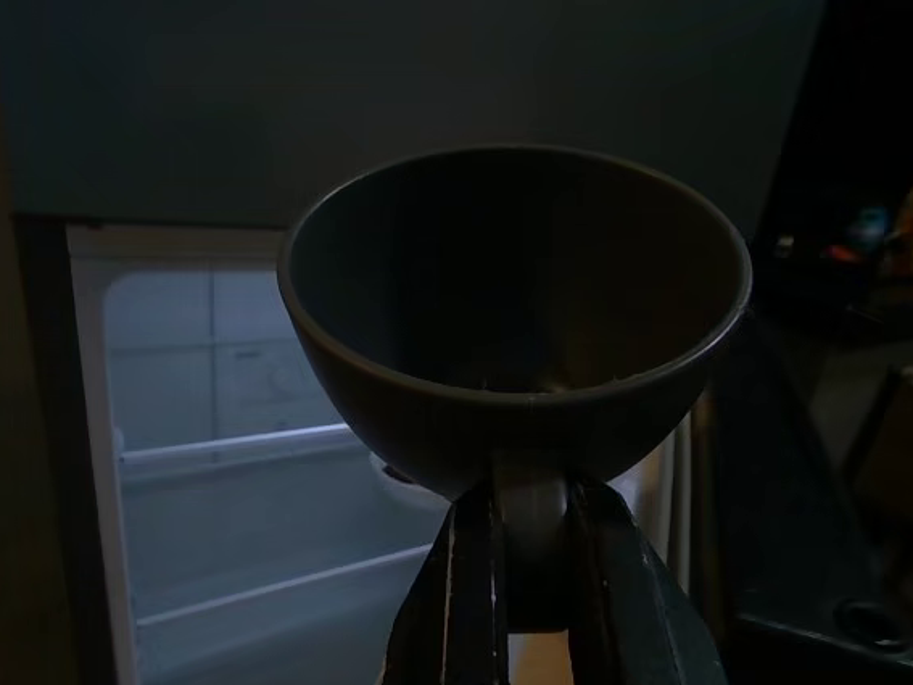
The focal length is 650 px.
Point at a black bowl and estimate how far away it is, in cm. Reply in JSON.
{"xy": [530, 302], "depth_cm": 17.7}
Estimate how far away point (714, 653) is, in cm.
7.0
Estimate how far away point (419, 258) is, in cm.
16.3
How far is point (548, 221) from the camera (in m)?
0.17
